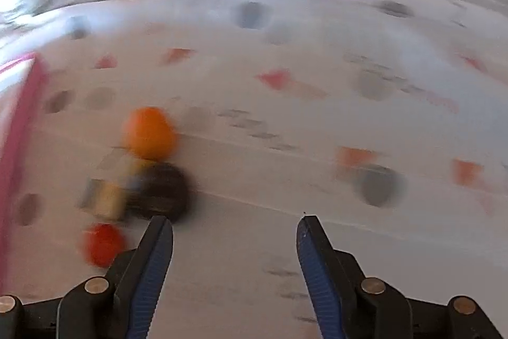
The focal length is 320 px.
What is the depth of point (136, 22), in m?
0.34
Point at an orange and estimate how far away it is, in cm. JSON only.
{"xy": [149, 131], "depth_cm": 22.3}
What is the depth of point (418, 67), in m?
0.23
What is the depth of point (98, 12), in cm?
35.3
